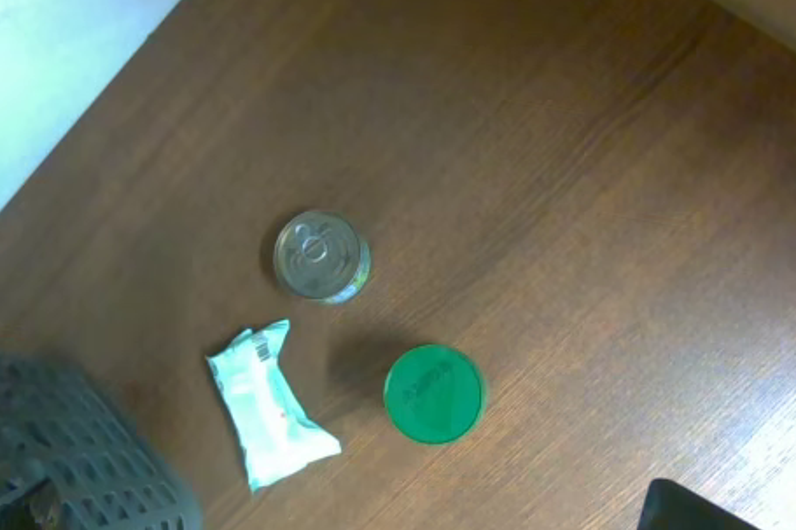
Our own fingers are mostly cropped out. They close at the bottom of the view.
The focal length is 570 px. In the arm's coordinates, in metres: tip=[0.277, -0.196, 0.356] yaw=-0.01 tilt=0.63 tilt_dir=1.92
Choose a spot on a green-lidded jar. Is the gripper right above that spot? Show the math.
Green-lidded jar: pixel (436, 390)
Spot straight below the gripper: (469, 421)
Offset right in the image ~ -0.021 m
Offset up in the image ~ 0.020 m
Image right, in the arm's axes = (cos(yaw), sin(yaw)) = (cos(-0.01), sin(-0.01)) = (1.000, -0.010)
Image up, in the arm's axes = (-sin(yaw), cos(yaw)) = (0.010, 1.000)
Move = offset right * image right + offset up * image up = -0.021 * (1.000, -0.010) + 0.020 * (0.010, 1.000) = (-0.021, 0.020) m
Target = tip + move = (0.277, -0.196) + (-0.021, 0.020) = (0.256, -0.176) m
Length of the move = sqrt((-0.021)**2 + 0.020**2) = 0.029 m
Lined up (within 0.02 m)? 0.029 >= 0.02, so no
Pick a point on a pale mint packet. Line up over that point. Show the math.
Pale mint packet: pixel (284, 441)
Spot straight below the gripper: (469, 421)
Offset right in the image ~ -0.149 m
Offset up in the image ~ -0.020 m
Image right, in the arm's axes = (cos(yaw), sin(yaw)) = (cos(-0.01), sin(-0.01)) = (1.000, -0.010)
Image up, in the arm's axes = (-sin(yaw), cos(yaw)) = (0.010, 1.000)
Move = offset right * image right + offset up * image up = -0.149 * (1.000, -0.010) + (-0.020) * (0.010, 1.000) = (-0.149, -0.019) m
Target = tip + move = (0.277, -0.196) + (-0.149, -0.019) = (0.128, -0.215) m
Length of the move = sqrt((-0.149)**2 + (-0.019)**2) = 0.150 m
Lined up to begin with (within 0.02 m)? 0.150 >= 0.02, so no
